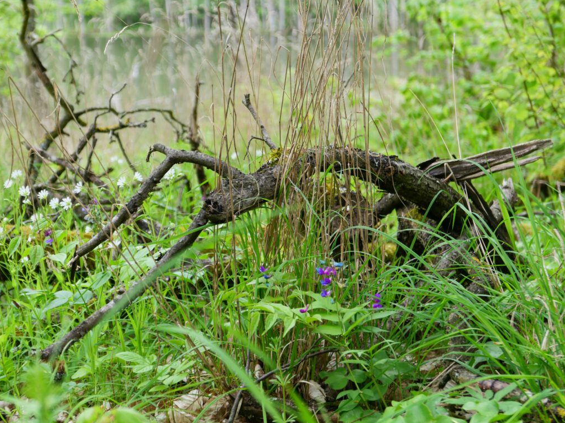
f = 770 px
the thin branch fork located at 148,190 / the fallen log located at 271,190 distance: 0.21 meters
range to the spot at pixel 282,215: 1.28 meters
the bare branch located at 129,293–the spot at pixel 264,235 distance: 0.26 meters
